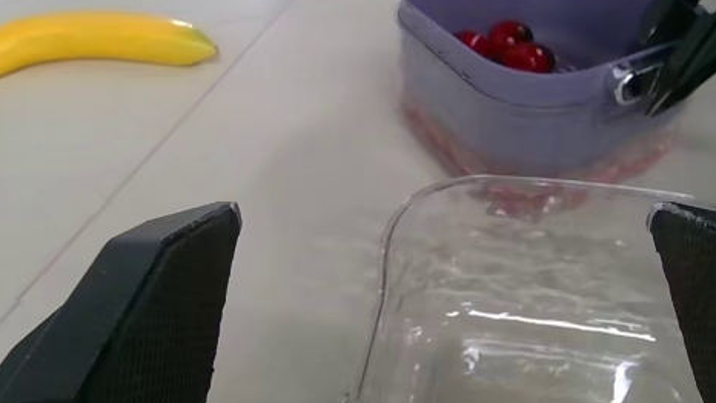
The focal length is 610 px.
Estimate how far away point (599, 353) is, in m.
0.260
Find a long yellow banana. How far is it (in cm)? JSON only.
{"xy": [56, 37], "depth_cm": 44.0}
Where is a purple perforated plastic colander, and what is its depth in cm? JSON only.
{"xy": [523, 122], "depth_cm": 28.5}
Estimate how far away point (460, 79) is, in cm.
29.7
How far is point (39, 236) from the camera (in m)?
0.314
